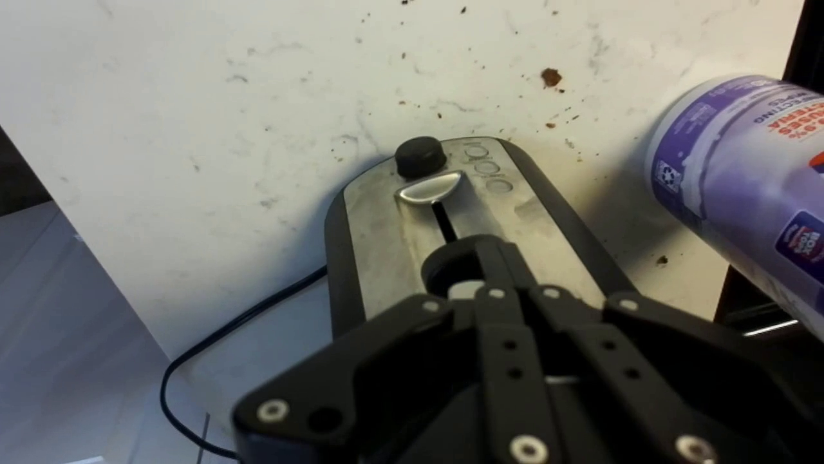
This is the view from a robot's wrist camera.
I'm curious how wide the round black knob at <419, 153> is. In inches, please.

Roughly 1.1 in.

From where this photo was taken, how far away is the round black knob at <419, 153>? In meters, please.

Roughly 0.260 m.

